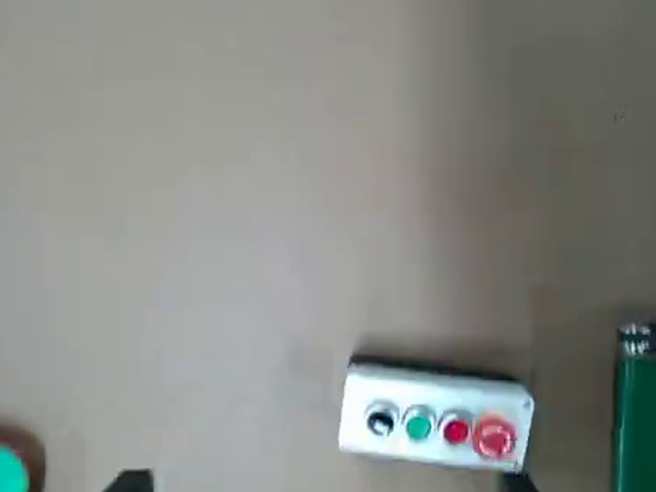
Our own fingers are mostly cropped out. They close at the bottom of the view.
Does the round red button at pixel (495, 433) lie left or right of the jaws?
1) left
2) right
2
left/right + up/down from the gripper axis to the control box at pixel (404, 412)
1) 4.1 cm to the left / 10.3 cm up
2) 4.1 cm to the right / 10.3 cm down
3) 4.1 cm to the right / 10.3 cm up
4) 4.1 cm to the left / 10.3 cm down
2
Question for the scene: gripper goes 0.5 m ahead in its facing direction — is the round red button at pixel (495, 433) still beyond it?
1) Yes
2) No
2
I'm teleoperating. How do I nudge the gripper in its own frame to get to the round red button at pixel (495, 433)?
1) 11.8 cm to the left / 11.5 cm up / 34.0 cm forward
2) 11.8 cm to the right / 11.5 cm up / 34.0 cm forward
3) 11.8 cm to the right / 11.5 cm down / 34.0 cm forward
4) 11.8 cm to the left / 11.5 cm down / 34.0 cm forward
3
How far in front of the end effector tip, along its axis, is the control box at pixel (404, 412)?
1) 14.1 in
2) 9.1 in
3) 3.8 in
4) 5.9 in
1
